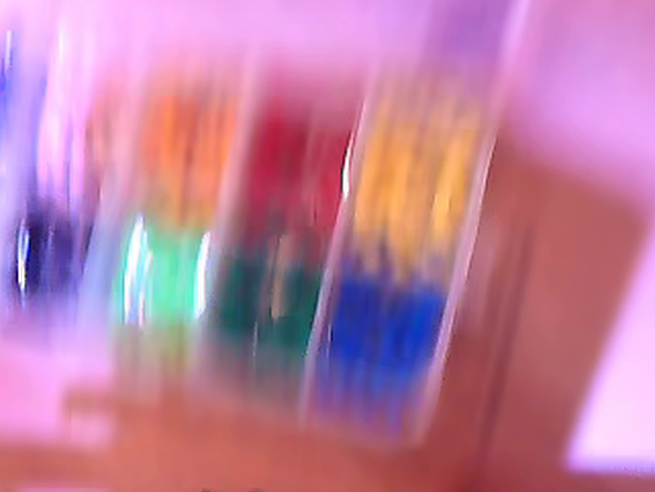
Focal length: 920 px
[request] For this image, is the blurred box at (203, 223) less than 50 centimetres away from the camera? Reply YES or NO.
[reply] YES
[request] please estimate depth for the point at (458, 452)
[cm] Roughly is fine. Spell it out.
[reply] twenty centimetres
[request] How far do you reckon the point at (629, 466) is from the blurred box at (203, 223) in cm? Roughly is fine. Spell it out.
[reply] ten centimetres
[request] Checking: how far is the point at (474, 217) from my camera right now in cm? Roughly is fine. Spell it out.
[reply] twenty centimetres
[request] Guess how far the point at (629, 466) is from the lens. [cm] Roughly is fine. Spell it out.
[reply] twenty centimetres
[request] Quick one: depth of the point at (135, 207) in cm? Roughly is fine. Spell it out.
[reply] twenty centimetres
